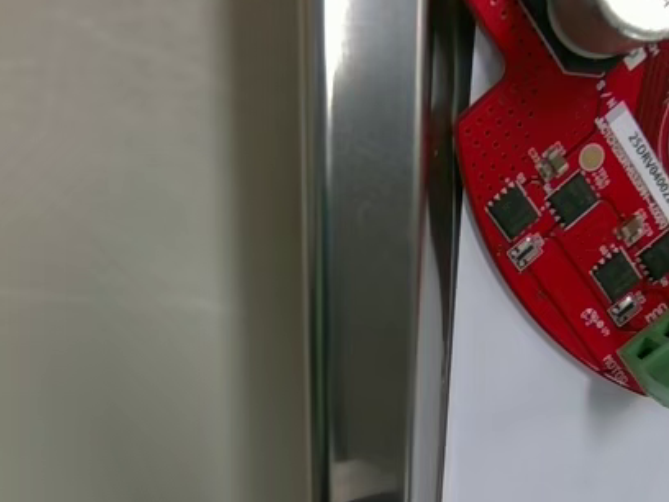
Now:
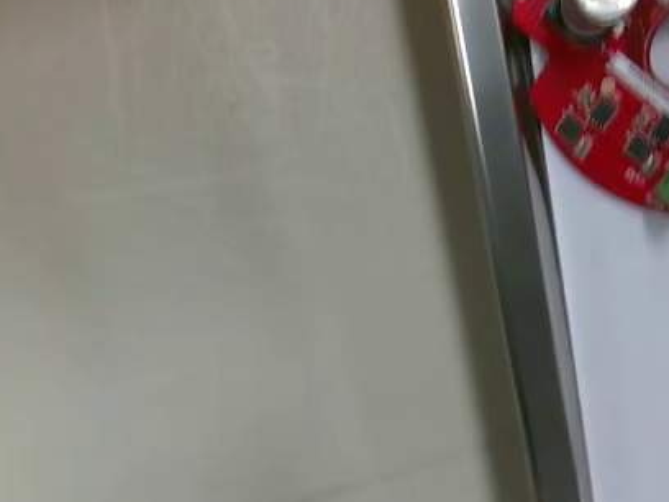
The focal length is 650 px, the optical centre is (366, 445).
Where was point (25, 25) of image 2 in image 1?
out of view
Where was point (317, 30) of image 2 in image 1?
out of view
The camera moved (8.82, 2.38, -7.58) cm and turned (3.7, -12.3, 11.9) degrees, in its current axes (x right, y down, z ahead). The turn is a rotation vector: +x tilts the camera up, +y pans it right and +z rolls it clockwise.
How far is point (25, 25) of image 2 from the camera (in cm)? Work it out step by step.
In image 1: out of view, so can't triangulate
Depth: about 15.9 cm
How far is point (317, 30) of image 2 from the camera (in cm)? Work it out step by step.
In image 1: out of view, so can't triangulate
Depth: about 16.5 cm
